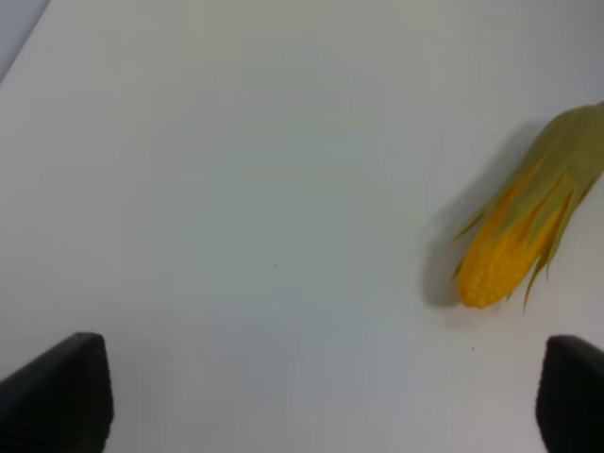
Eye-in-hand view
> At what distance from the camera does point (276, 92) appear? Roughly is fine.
44 cm.
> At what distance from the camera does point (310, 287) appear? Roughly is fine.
37 cm.
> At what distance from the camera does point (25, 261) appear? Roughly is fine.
38 cm.
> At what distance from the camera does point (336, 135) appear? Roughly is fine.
42 cm.
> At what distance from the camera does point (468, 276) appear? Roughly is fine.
33 cm.
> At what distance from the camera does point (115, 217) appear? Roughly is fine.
40 cm.
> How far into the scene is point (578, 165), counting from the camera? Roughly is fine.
35 cm.
